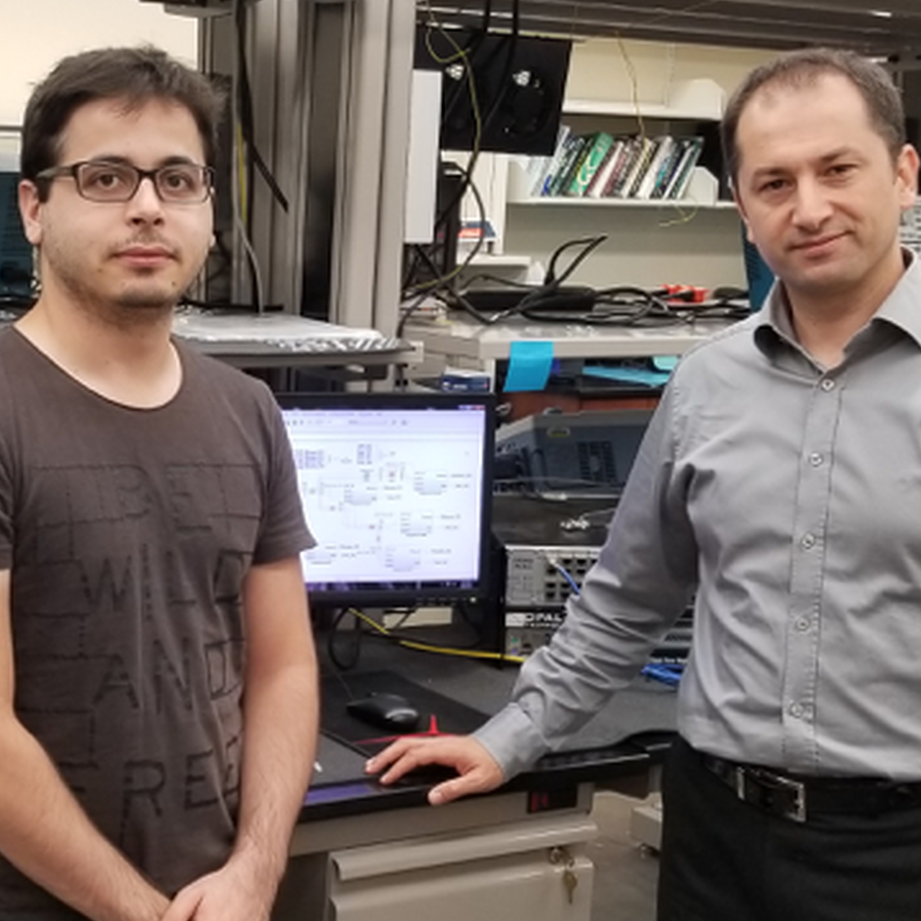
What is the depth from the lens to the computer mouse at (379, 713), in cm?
220.9
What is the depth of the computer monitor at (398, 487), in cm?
240.8
